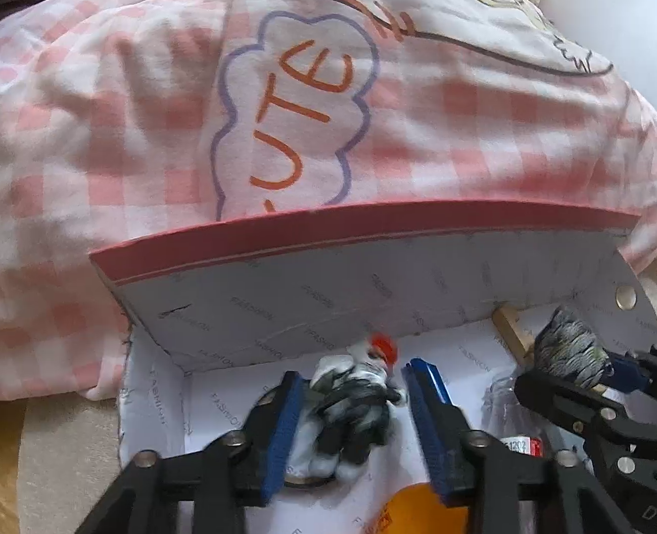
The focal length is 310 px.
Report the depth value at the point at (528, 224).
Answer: Roughly 10.9 centimeters.
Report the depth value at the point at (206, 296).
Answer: Roughly 10.4 centimeters.
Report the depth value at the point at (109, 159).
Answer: Roughly 9.9 centimeters.
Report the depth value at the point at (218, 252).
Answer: Roughly 9.0 centimeters.
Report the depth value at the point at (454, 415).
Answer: Roughly 8.1 centimeters.
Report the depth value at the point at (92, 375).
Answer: Roughly 11.7 centimeters.
